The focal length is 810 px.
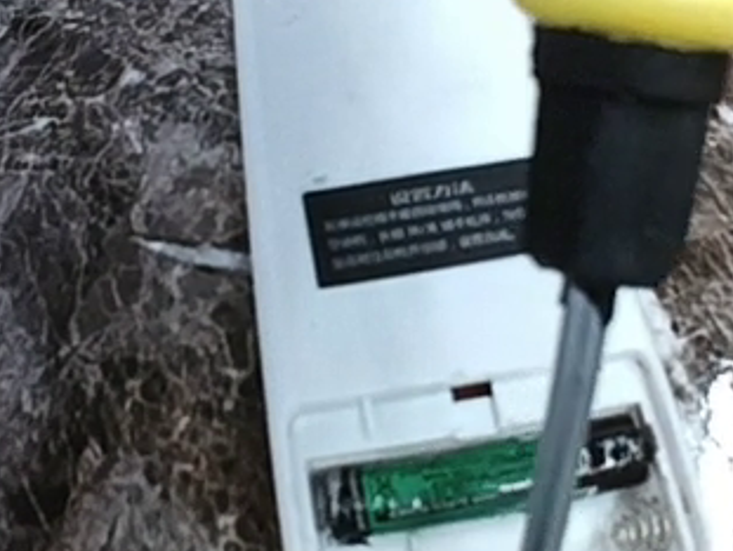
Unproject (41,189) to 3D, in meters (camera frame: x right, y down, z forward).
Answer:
(-0.061, -0.016, 0.143)

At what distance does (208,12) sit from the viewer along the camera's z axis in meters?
0.168

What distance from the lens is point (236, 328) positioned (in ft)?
0.418

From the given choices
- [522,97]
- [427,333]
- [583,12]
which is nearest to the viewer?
[583,12]

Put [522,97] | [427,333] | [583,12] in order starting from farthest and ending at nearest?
[522,97], [427,333], [583,12]

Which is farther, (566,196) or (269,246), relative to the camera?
(269,246)

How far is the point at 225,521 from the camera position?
111 millimetres

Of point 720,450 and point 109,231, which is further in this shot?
point 109,231

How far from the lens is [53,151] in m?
0.148

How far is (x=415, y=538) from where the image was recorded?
100mm

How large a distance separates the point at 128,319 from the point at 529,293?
6.4cm

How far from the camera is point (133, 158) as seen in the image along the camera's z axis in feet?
0.480

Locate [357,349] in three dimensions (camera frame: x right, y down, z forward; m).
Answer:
(-0.001, 0.010, 0.106)

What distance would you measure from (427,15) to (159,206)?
0.192 ft

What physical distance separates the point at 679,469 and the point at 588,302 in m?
0.051

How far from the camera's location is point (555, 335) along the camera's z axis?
0.351ft

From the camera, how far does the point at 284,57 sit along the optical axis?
0.441 feet

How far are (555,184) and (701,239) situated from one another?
0.091 metres

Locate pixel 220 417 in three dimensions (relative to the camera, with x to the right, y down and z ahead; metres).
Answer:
(-0.022, 0.021, 0.119)

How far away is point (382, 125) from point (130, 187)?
50 mm

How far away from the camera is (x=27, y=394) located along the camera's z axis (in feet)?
0.400
